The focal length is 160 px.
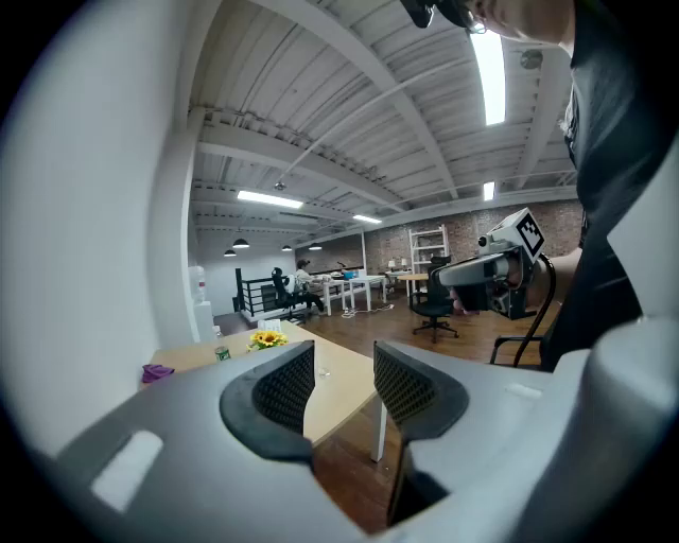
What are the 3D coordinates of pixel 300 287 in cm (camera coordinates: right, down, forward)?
(-84.7, 41.1, 328.6)

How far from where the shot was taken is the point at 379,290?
5.651 metres

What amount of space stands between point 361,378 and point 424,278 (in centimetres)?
313.5

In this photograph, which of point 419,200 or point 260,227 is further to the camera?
point 260,227

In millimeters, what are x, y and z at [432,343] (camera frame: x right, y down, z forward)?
(1280, 1053, 1958)

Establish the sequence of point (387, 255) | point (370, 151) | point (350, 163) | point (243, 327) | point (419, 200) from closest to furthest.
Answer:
1. point (370, 151)
2. point (350, 163)
3. point (243, 327)
4. point (419, 200)
5. point (387, 255)

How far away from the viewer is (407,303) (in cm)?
387.3

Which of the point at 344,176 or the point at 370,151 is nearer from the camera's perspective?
the point at 370,151

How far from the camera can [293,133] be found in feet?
5.582

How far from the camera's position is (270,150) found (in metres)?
1.675

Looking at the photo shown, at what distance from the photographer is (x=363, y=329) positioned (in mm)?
2738

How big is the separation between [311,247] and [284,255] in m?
1.432

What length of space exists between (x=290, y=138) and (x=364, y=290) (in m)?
5.099

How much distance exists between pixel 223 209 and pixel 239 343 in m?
4.478

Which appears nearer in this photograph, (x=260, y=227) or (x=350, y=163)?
(x=350, y=163)

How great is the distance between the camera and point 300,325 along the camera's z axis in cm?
313.4

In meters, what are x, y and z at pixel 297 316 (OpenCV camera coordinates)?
(-0.967, 1.072, 3.408)

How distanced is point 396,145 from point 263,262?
553.6 cm

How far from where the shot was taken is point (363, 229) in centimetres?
587.6

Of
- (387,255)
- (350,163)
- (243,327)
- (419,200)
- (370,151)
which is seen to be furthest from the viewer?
(387,255)

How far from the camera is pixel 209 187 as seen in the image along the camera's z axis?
2.506m

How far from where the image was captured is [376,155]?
2371mm

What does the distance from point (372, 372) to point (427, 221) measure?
5250 millimetres
